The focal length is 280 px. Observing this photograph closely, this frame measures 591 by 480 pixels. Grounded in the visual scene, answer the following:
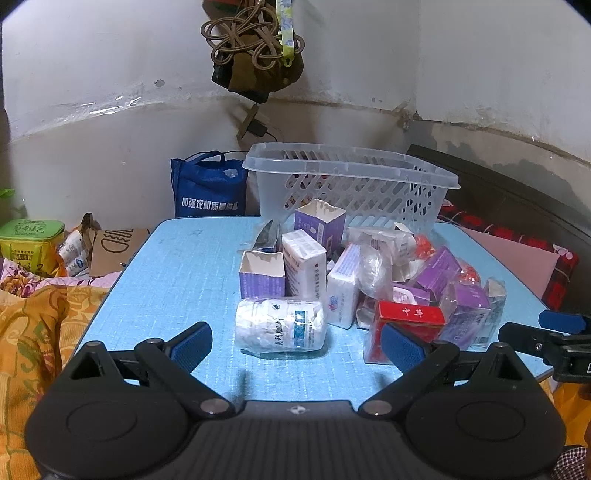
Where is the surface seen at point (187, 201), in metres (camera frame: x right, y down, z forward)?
(-0.351, -0.201, 0.841)

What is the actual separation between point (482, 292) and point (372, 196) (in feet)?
0.566

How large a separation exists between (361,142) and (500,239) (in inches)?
29.26

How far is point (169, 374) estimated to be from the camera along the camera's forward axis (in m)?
0.073

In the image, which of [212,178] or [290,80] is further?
[212,178]

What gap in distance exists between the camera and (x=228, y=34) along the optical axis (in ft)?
1.871

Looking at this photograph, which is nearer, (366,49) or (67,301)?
(67,301)

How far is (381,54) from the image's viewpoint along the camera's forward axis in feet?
3.169

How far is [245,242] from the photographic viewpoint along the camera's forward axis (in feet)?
1.300

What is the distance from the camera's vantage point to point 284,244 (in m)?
0.249

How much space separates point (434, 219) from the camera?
1.170 ft

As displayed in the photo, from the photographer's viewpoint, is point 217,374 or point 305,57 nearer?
point 217,374

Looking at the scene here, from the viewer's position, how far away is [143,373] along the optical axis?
83 mm

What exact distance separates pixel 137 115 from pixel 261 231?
2.647ft

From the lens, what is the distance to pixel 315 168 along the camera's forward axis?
11.27 inches

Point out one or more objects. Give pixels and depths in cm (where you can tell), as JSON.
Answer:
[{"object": "blue bag", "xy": [208, 188], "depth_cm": 84.1}, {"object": "green tin", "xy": [31, 240]}, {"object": "red box", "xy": [408, 325]}, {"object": "wall", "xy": [166, 49], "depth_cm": 65.0}, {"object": "light blue table", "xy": [154, 281], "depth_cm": 30.0}, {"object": "clear plastic basket", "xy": [347, 185]}]

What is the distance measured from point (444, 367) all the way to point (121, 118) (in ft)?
3.389

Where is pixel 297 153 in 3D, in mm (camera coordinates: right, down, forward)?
(5, -185, 445)
